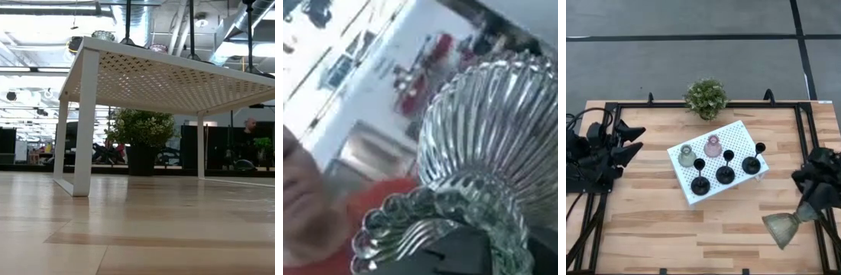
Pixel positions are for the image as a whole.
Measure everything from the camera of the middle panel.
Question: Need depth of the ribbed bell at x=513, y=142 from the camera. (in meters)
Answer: About 0.134 m.

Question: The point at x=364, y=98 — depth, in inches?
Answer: About 177.6 in.

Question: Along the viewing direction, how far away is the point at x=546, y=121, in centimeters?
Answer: About 13.4 cm.

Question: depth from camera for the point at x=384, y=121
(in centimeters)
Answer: About 448.7 cm.

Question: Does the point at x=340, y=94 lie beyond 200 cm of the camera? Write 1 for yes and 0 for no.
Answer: 1

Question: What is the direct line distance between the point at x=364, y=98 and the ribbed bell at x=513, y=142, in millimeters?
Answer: About 4427 mm.

